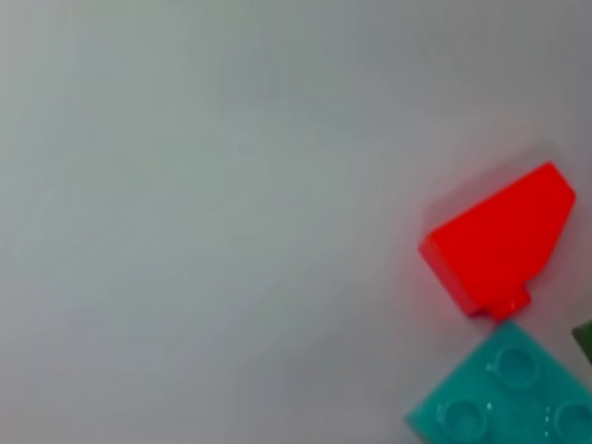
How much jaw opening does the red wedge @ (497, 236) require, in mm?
Approximately 18 millimeters.
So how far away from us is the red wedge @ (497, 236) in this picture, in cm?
I'd estimate 18.3 centimeters.
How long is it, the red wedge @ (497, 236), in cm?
Maybe 3.0 centimeters.
